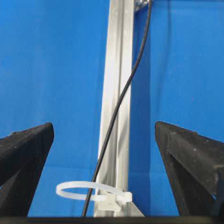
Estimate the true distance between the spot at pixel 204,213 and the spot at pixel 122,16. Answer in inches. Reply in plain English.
It comes to 11.1 inches.

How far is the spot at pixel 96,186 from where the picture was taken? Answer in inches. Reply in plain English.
It's about 9.0 inches away.

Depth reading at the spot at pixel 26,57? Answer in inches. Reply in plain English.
About 14.7 inches from the camera.

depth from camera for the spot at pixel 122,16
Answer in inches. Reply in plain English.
Its depth is about 14.0 inches.

